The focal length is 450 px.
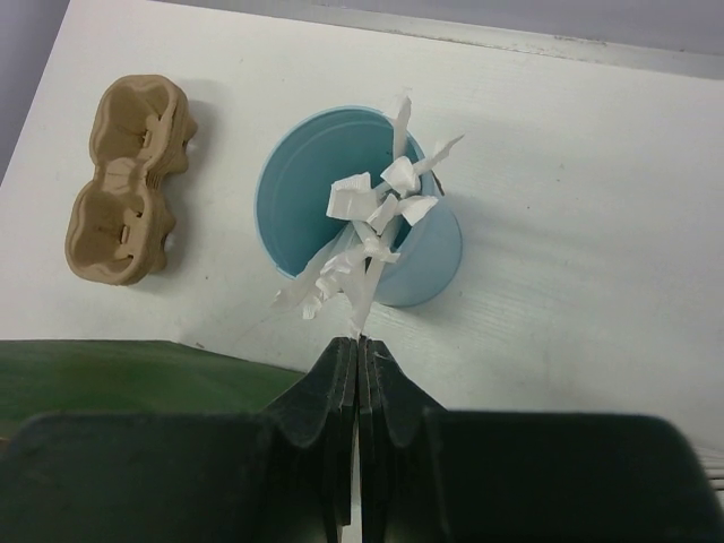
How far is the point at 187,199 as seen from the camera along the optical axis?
0.480 meters

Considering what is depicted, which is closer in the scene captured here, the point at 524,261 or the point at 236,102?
the point at 524,261

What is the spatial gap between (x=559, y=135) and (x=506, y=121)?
4.5cm

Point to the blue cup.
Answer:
(421, 258)

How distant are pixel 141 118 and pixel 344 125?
325 millimetres

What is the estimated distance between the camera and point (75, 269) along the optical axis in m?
0.441

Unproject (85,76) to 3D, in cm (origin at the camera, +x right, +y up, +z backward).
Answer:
(-35.2, 24.9, -56.5)

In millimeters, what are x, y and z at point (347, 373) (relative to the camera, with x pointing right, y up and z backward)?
(-3, -24, -105)

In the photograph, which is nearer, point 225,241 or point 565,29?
point 565,29

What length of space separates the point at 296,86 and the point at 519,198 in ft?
0.824

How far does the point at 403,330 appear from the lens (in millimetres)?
381

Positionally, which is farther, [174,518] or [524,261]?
[524,261]

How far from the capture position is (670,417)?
30.9cm

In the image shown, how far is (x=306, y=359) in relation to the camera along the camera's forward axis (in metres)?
0.407

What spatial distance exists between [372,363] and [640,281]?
29.9 centimetres

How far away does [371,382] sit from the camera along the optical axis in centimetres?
9.8

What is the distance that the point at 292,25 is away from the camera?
46.8 centimetres

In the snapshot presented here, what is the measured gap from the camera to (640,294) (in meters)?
0.326
